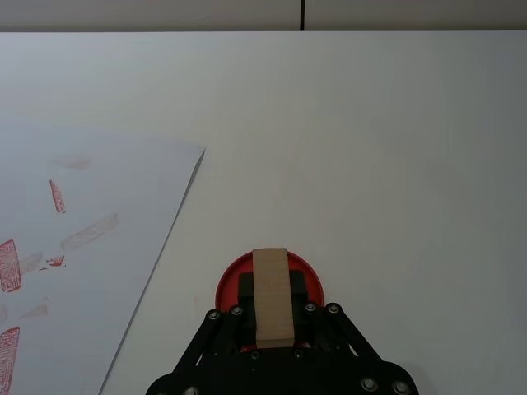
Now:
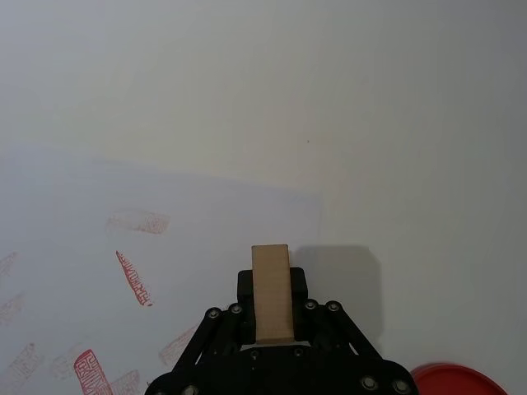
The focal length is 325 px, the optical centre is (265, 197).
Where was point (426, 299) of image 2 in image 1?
[263, 221]
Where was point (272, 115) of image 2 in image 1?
[177, 113]
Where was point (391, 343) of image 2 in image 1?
[233, 250]
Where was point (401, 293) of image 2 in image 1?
[245, 217]
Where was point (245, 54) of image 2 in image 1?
[167, 81]
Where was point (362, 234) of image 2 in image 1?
[223, 180]
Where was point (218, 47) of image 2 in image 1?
[151, 77]
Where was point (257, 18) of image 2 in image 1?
[180, 62]
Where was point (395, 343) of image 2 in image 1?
[236, 250]
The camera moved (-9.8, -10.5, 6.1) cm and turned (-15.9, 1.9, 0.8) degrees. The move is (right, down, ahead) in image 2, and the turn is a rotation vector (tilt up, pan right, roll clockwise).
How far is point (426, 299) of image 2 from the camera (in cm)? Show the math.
Same point in image 1: (263, 221)
Lens distortion: small
With the camera's turn undone = (263, 221) rotated by (15.9, -1.9, -0.8) degrees = (252, 130)
Shift in x = 252 - 426 = -174 px
Pixels from centre = 252 - 265 = -13 px
Depth = (focal length * move right - pixels from centre * move ahead) / shift = (325 * (-9.8) - (-13) * 6.1) / (-174) = (-3185 - (-79.3)) / (-174) = -3105.7 / (-174) = 17.8 cm
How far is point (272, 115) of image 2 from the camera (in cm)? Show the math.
Same point in image 1: (177, 113)
Lens distortion: small
With the camera's turn undone = (177, 113) rotated by (15.9, -1.9, -0.8) degrees = (152, 6)
Shift in x = 152 - 272 = -120 px
Pixels from centre = 152 - 265 = -113 px
Depth = (focal length * move right - pixels from centre * move ahead) / shift = (325 * (-9.8) - (-113) * 6.1) / (-120) = (-3185 - (-689.3)) / (-120) = -2495.7 / (-120) = 20.8 cm
